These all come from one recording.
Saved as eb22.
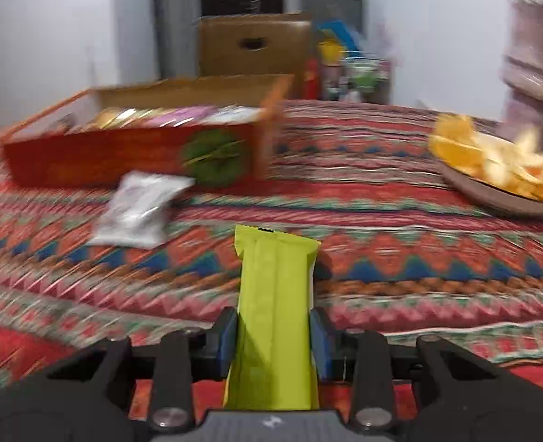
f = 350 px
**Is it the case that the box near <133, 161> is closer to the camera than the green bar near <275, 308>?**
No

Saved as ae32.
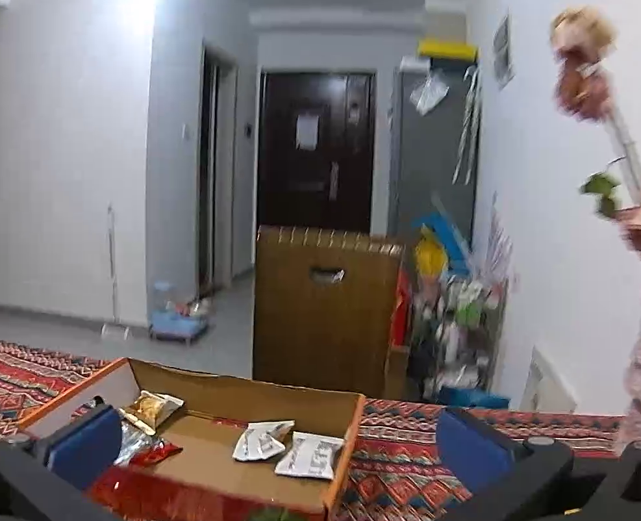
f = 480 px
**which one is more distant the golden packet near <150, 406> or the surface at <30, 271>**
The surface at <30, 271>

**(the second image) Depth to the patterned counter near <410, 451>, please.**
55.3 centimeters

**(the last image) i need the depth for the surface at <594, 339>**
99.9 centimeters

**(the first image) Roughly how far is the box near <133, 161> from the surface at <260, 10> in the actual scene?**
456.3 centimeters

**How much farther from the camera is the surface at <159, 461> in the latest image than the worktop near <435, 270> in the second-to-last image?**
27.0 centimeters

